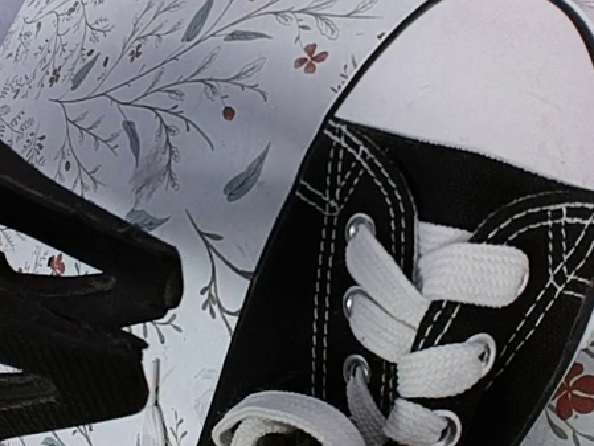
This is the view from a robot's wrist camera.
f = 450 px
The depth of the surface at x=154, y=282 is 8.5 centimetres.
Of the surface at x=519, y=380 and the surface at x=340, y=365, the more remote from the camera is the surface at x=340, y=365.
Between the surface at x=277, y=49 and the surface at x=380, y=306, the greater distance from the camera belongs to the surface at x=277, y=49.
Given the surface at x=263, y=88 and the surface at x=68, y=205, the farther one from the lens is the surface at x=263, y=88.
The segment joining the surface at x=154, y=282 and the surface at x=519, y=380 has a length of 7.5 centimetres.
